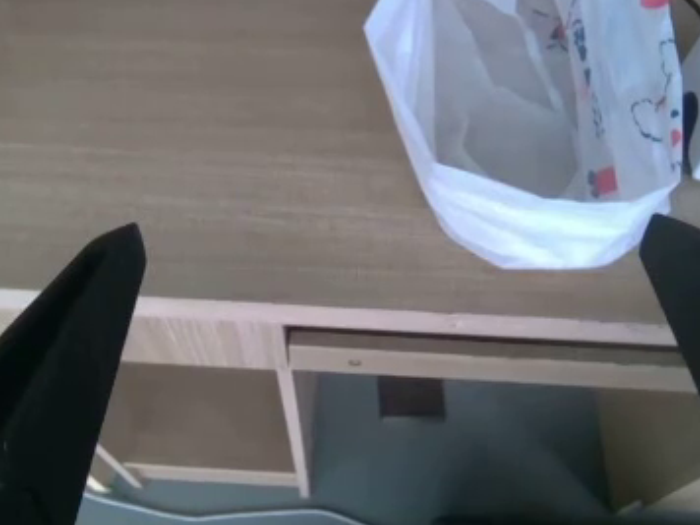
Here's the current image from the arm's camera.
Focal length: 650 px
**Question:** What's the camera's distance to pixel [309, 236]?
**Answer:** 45.7cm.

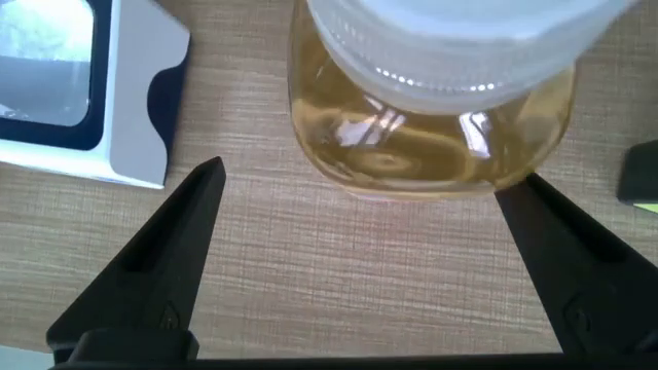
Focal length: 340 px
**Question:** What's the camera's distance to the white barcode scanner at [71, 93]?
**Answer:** 17.0cm.

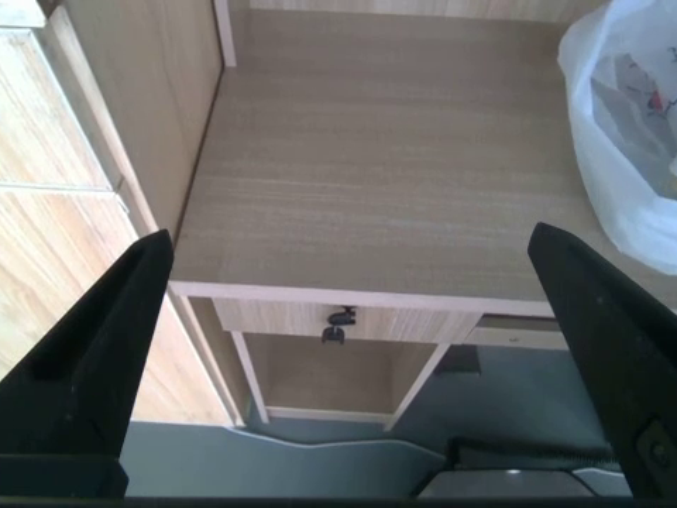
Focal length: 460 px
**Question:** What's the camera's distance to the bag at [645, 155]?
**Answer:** 54.2cm.

